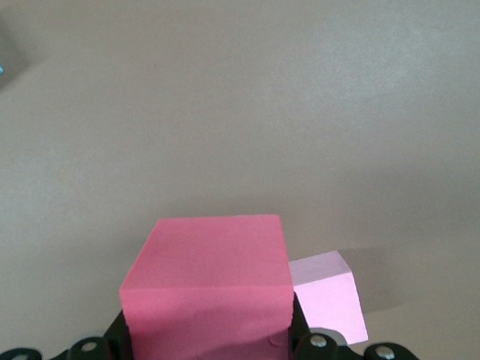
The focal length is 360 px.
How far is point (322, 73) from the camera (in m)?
0.323
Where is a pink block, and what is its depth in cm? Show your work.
Position in the image: (206, 291)
Endpoints: (122, 304), (291, 304)
Size in the image = 291 - 122 = 169 px
Actual size ≈ 5.7 cm
Distance from the camera = focal length × actual size / size in the image = 360 × 5.7 / 169 = 12.1 cm
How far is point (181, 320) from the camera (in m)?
0.120
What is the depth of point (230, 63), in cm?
33.0
